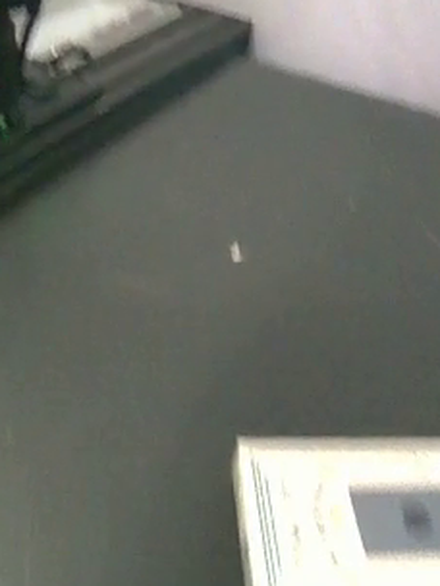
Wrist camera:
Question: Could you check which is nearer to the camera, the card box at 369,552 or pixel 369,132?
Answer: card box at 369,552

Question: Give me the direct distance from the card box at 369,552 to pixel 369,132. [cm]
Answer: 34.6

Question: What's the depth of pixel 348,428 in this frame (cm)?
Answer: 30.2

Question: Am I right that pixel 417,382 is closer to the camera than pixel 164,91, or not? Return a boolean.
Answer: True

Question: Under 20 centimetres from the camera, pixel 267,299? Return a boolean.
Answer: False

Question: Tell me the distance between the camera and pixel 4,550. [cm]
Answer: 24.5

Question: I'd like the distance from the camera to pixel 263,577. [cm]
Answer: 22.8

